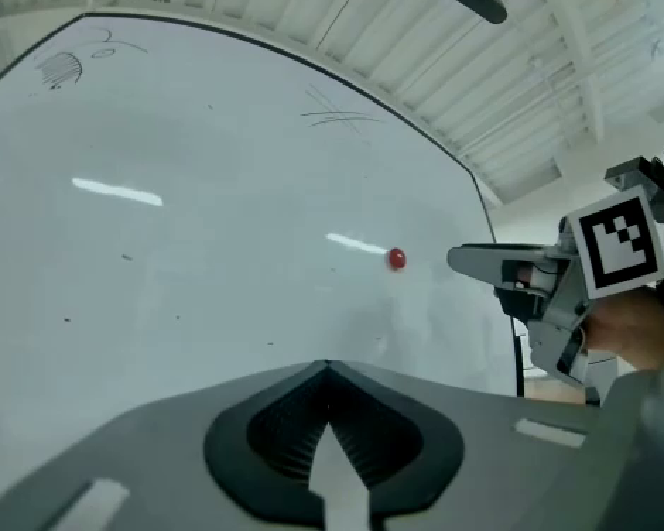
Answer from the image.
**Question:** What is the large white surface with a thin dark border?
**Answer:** a whiteboard

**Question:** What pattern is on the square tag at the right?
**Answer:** a black-and-white pixelated marker pattern

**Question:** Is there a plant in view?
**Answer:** No, there is no plant in view.

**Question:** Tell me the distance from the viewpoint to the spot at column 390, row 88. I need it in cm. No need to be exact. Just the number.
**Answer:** 142

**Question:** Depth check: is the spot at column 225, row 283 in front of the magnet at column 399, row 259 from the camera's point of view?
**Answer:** Yes.

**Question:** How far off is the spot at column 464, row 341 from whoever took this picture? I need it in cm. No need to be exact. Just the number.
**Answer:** 34

